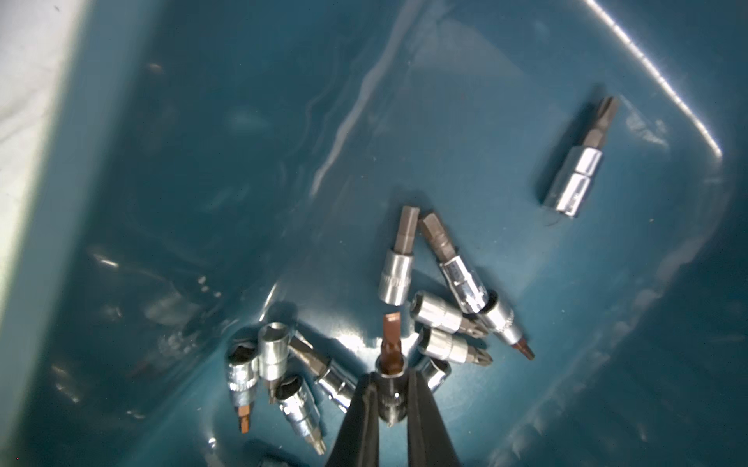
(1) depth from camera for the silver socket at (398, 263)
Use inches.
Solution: Around 3.7 inches
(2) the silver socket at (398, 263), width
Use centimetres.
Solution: Around 1.1 centimetres
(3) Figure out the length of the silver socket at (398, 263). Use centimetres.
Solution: Around 1.9 centimetres
